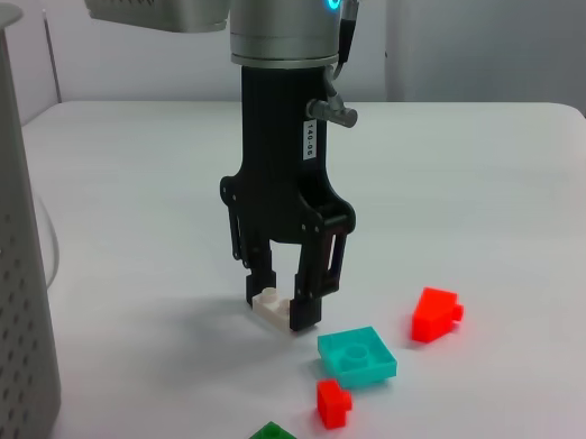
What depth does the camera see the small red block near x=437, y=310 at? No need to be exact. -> 375 millimeters
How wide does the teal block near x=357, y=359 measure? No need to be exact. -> 34 millimeters
